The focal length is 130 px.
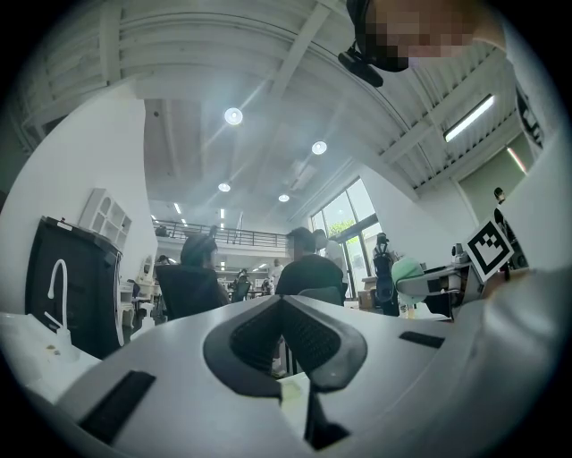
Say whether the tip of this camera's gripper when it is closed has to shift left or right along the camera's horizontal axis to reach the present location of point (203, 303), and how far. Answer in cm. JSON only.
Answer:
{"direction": "left", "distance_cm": 48.1}

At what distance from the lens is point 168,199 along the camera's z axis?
16.587 ft

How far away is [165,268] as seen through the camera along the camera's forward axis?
2.092 ft

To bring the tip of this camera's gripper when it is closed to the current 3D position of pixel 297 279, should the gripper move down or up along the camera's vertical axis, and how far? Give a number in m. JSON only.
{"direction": "down", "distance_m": 0.273}

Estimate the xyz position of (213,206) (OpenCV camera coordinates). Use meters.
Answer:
(-3.321, -1.088, 5.894)

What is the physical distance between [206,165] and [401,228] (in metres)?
6.92

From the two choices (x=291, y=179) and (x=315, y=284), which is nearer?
(x=315, y=284)

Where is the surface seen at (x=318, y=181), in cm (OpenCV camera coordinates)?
(151.0, -206.7, 549.3)

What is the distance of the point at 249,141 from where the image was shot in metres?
4.10

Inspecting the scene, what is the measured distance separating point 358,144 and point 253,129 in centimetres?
362.1

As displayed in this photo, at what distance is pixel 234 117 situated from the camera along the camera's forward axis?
2881 millimetres

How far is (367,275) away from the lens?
12.859 feet

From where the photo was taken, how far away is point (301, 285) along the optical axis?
809 mm

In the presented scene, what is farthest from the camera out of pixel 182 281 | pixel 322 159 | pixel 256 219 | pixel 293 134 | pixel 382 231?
pixel 256 219

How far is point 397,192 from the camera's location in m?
3.01

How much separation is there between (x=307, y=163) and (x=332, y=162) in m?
0.98

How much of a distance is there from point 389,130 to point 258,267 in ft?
21.91

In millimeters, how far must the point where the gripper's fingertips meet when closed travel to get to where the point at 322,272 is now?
838

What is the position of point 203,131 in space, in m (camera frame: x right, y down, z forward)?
(-2.724, -3.345, 3.571)

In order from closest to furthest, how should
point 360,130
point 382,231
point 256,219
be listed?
point 360,130 → point 382,231 → point 256,219

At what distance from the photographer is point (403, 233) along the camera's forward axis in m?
2.83

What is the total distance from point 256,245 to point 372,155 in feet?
17.97

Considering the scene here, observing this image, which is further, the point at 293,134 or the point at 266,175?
the point at 266,175

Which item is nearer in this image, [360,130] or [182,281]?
[182,281]

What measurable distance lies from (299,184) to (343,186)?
1840 millimetres

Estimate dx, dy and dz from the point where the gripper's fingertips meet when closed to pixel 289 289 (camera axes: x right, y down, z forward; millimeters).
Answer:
(29, 336, 714)

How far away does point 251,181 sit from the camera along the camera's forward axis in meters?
5.56
